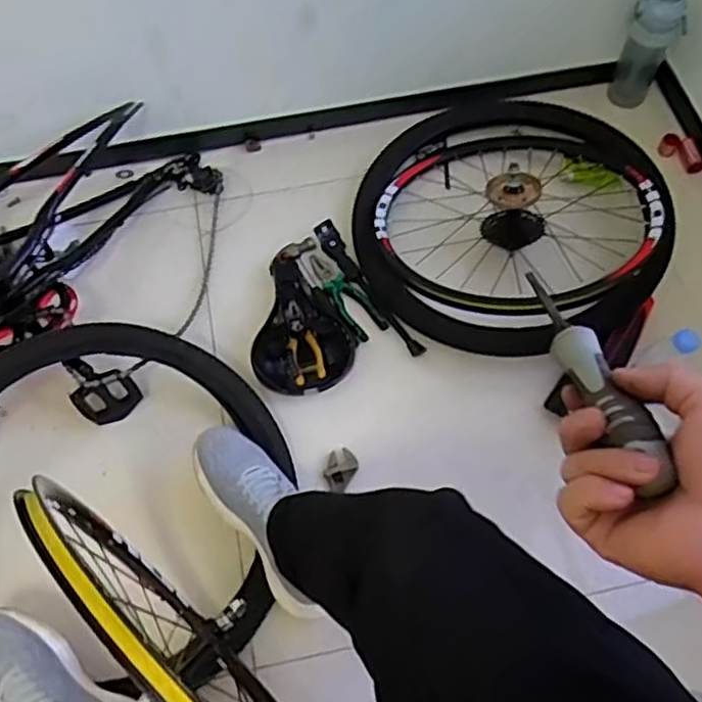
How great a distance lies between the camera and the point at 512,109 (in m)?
1.25

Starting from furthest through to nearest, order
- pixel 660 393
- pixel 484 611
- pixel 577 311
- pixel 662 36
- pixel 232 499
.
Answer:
pixel 662 36 > pixel 577 311 > pixel 232 499 > pixel 484 611 > pixel 660 393

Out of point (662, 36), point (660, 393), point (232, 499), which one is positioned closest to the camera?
point (660, 393)

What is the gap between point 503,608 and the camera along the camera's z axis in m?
0.48

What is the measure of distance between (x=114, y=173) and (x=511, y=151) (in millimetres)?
728

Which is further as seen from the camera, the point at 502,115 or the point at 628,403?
the point at 502,115

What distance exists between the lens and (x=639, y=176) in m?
1.10

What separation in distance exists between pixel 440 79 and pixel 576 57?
24.7 cm

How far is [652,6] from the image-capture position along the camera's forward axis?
1.11 metres

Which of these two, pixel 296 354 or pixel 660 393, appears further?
pixel 296 354

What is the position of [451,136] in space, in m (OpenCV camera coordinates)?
(0.185, -0.397, 1.265)

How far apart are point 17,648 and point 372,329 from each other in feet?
2.14

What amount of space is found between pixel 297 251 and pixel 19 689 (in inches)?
29.01

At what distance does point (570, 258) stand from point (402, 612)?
68.3 cm

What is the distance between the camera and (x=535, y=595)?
0.47 m

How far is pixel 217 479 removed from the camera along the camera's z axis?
0.91 meters

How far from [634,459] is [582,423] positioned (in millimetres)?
33

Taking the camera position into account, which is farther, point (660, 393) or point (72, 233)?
point (72, 233)

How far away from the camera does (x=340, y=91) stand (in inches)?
49.44

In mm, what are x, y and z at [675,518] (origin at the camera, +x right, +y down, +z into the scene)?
(161, 83, 339)

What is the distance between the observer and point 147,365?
106.0 cm

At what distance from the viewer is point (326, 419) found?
105.6cm

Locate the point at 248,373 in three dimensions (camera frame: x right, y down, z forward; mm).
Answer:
(-158, 35, 1056)
